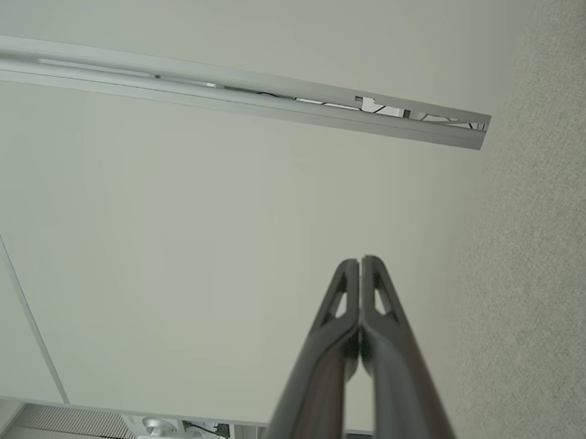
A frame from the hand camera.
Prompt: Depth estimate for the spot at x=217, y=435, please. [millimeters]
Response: 1659 mm.

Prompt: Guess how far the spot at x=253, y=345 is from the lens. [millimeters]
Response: 1026 mm.

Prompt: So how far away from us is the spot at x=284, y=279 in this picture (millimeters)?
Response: 902 mm.

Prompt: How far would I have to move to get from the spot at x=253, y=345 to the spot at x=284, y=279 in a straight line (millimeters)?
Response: 254 mm.

